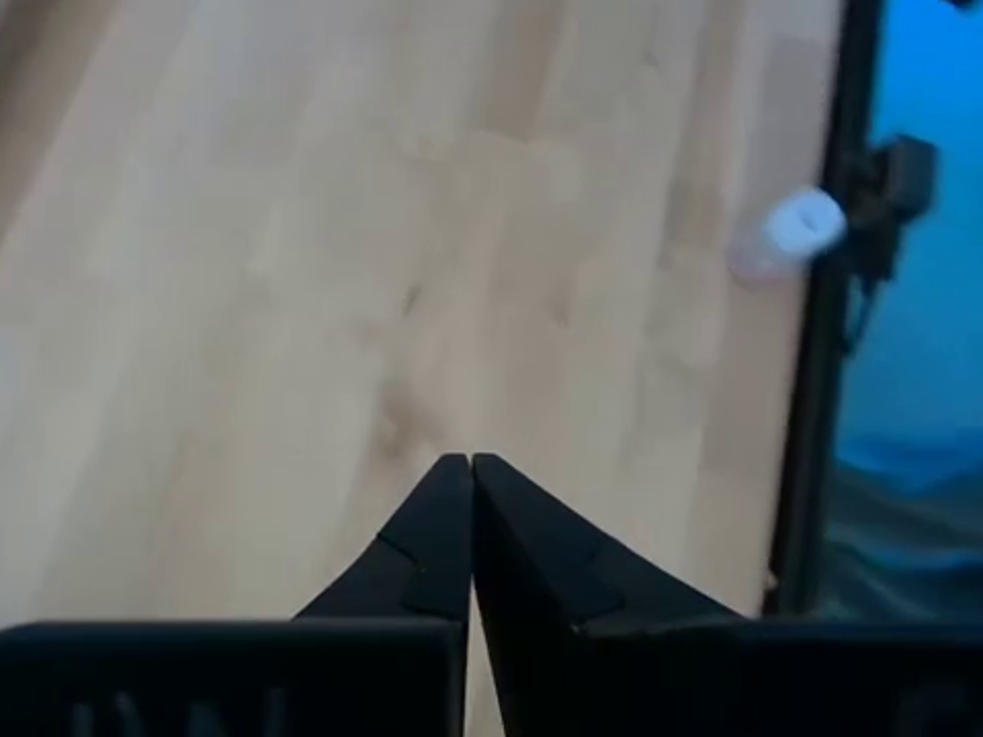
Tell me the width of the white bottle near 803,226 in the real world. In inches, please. 1.3 in.
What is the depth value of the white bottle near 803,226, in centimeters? 35.6 cm.
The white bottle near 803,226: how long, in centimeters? 6.6 cm.
